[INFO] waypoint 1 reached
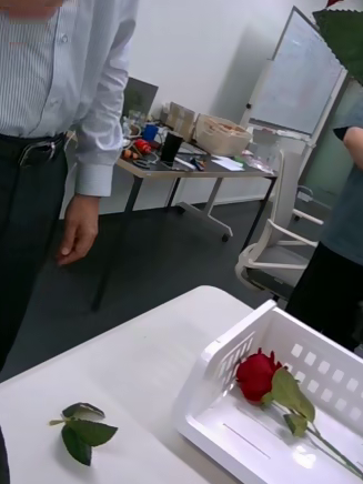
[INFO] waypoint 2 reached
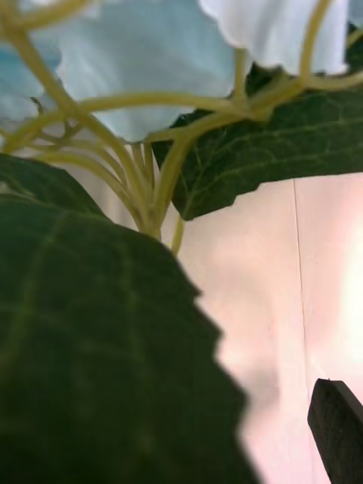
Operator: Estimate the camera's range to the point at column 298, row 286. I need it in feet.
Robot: Roughly 0.4 feet.
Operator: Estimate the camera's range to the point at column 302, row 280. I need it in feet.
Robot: Around 0.4 feet.
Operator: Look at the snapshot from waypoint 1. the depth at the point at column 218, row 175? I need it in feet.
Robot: Around 7.9 feet.
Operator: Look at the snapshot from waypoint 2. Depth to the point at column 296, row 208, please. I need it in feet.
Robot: Approximately 0.4 feet.
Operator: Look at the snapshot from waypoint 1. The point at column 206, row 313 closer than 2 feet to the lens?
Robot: No.
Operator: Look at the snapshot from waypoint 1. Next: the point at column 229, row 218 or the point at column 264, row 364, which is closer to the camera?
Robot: The point at column 264, row 364, by the look of it.
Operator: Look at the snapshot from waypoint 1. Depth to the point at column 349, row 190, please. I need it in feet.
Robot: It's roughly 4.2 feet from the lens.
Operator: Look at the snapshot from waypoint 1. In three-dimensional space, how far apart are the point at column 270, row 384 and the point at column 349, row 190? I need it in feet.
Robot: Best guess: 2.7 feet.
